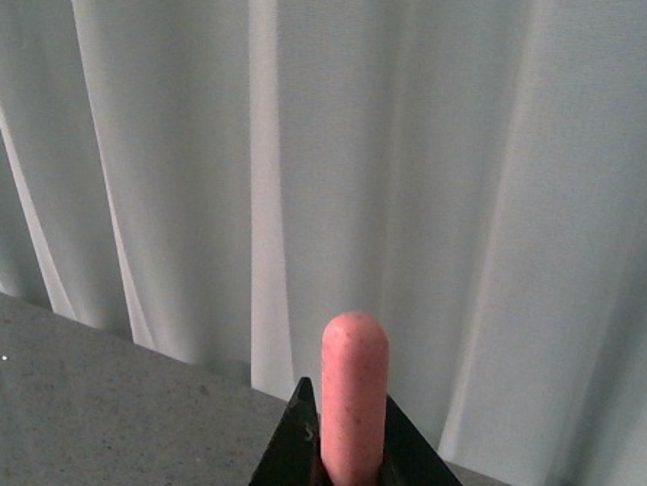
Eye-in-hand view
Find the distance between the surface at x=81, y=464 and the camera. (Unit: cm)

About 49.4 centimeters.

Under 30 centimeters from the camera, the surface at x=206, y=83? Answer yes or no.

No.

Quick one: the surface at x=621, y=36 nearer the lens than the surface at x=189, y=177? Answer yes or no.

Yes.

